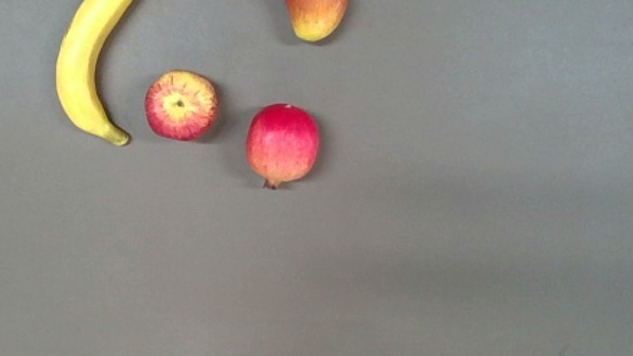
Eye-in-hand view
> Can I get the width of the apple?
[A] 7.1 centimetres
[B] 3.7 centimetres
[A] 7.1 centimetres
> the depth at the banana?
[A] 27.5 centimetres
[B] 57.7 centimetres
[B] 57.7 centimetres
> How far away does the apple sit from the point where this was shot?
[A] 15.0 centimetres
[B] 55.0 centimetres
[C] 28.7 centimetres
[B] 55.0 centimetres
